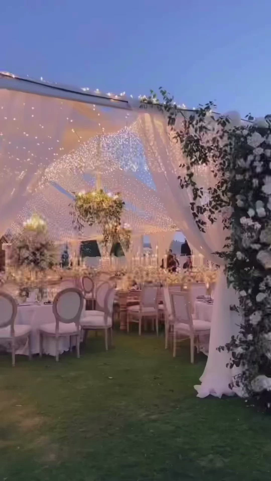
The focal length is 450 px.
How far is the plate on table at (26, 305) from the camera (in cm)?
673.4
